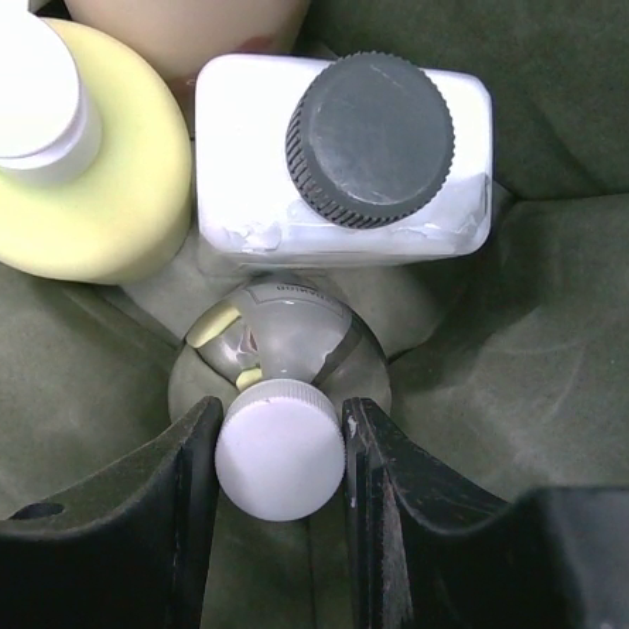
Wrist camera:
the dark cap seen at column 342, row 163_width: 37 mm
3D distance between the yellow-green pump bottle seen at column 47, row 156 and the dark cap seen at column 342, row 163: 65 mm
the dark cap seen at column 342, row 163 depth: 117 mm
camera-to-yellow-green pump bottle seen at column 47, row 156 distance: 122 mm
